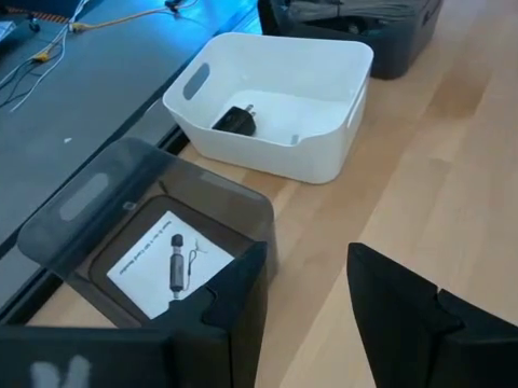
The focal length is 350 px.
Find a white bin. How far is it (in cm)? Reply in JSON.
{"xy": [297, 77], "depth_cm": 41.4}
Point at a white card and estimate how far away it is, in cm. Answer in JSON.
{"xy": [138, 274], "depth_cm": 31.3}
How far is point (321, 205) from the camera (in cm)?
34.3
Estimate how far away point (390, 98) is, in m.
0.411
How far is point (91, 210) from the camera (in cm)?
34.0
